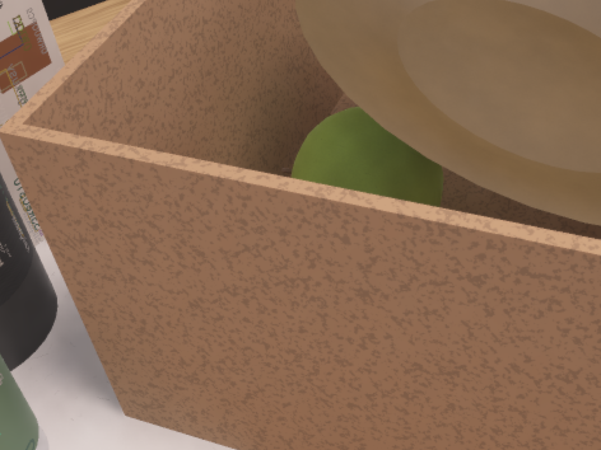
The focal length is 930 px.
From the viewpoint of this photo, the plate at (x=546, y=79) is 16.8in away.
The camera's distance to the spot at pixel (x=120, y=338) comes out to 15.5in.
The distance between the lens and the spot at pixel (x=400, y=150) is 17.3in.
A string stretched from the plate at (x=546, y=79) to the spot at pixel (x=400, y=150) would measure 3.0in.
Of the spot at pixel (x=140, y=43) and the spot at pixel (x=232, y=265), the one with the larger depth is the spot at pixel (x=140, y=43).
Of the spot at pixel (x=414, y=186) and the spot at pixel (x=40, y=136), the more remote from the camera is the spot at pixel (x=414, y=186).
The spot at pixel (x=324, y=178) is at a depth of 17.4in.
